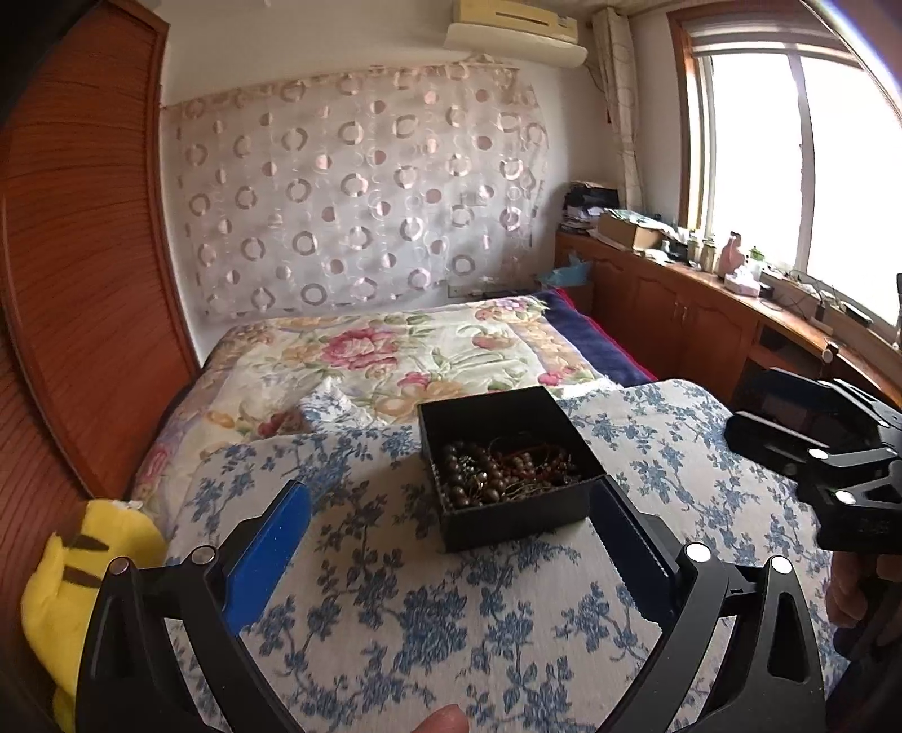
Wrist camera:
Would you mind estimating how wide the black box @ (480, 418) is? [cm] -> roughly 13.9cm
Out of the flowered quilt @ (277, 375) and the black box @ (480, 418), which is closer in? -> the black box
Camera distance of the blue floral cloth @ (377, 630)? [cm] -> roughly 19.2cm
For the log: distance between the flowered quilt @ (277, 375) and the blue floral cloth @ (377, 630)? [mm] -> roughly 982mm
